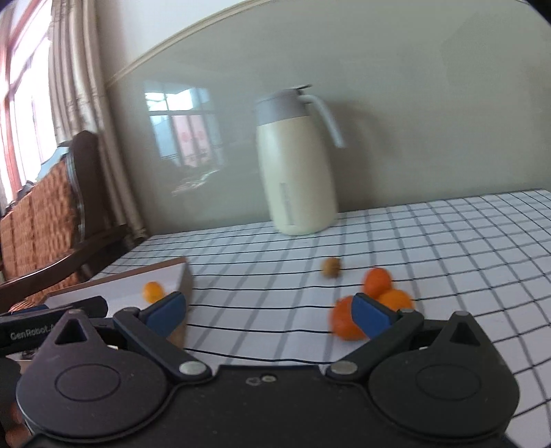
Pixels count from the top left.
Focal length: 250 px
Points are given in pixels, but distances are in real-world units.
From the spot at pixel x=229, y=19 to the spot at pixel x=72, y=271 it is 748 mm.
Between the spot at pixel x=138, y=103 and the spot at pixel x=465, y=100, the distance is 863 mm.
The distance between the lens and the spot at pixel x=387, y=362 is 56 mm.
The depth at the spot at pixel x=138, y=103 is 624 mm.
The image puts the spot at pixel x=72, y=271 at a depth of 509 mm.
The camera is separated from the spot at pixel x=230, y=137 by 590 mm.
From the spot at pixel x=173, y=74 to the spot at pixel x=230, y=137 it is 258 mm.
